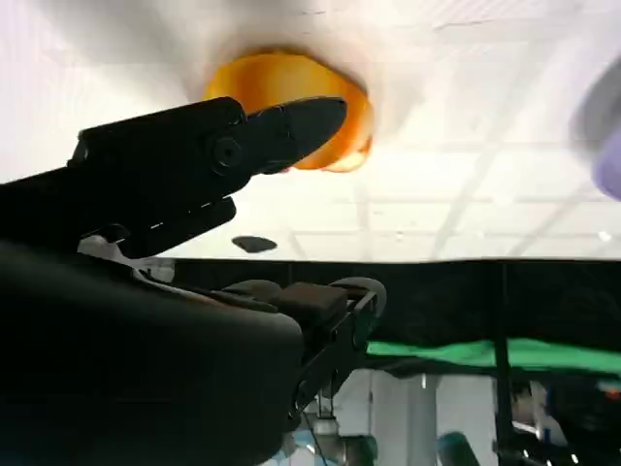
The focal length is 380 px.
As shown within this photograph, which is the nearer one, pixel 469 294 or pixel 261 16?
pixel 261 16

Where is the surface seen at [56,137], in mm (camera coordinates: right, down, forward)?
(-185, -72, 274)

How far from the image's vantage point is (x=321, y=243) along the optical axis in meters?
0.460

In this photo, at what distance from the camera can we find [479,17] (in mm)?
160

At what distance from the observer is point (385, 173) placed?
294 mm

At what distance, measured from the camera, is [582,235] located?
0.386 metres

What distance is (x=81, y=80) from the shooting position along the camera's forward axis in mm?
214

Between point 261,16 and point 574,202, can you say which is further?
point 574,202

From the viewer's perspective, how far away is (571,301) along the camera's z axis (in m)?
0.735

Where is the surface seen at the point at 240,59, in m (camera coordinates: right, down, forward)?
(-0.033, -0.084, 0.178)

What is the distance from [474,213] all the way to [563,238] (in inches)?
4.99

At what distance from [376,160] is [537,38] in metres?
0.126

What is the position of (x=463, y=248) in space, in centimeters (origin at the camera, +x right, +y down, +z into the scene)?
(17.9, 1.4, 44.7)

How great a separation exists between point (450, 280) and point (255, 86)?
0.673 m

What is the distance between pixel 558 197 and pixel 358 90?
0.217 metres

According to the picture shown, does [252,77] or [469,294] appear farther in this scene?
[469,294]

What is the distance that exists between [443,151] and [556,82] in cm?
8.0

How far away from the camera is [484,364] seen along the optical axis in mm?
853

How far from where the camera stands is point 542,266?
764 mm

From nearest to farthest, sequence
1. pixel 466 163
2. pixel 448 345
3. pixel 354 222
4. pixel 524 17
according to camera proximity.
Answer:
pixel 524 17
pixel 466 163
pixel 354 222
pixel 448 345

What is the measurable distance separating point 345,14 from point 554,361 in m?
0.897

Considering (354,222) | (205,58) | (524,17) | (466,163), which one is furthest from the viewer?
(354,222)

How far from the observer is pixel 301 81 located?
0.175 meters
